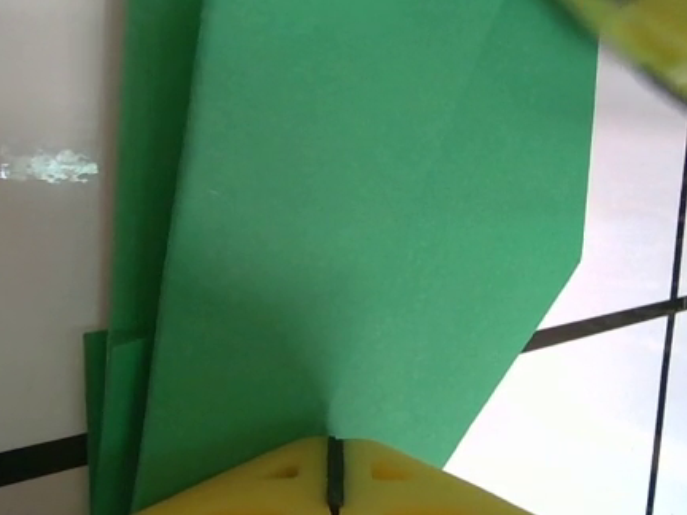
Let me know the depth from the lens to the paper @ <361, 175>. Approx. 84 mm.
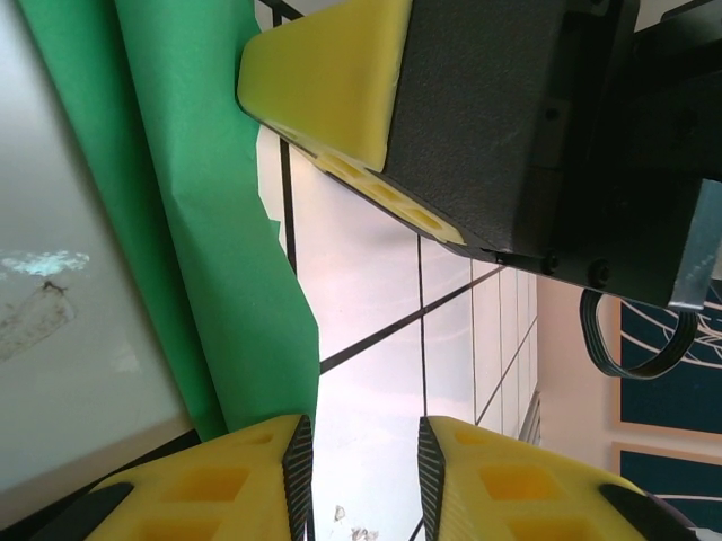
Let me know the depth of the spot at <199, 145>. Approx. 85 mm.
